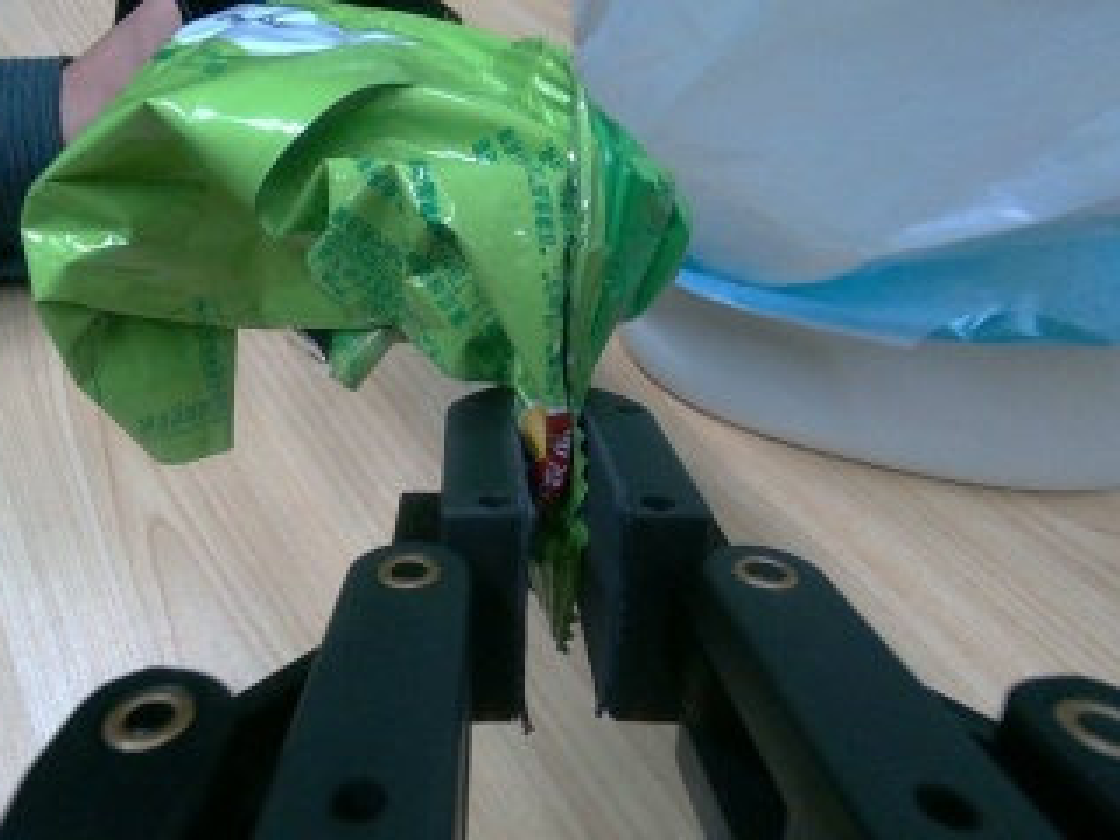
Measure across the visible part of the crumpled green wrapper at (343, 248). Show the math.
Physical size: about 6.8 cm
Edges: (82, 133), (595, 359)
Apparent size = sqrt((595 - 82)^2 + (359 - 133)^2) = 561 px
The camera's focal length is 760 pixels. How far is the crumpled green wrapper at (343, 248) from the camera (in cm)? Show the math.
Depth = focal length * physical size / apparent size = 760 * 6.8 / 561 = 9.2 cm
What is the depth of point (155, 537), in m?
0.219
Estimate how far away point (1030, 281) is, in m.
0.131
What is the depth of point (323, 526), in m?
0.218
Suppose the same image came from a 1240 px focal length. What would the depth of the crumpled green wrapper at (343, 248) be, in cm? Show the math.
Depth = focal length * physical size / apparent size = 1240 * 6.8 / 561 = 15.0 cm
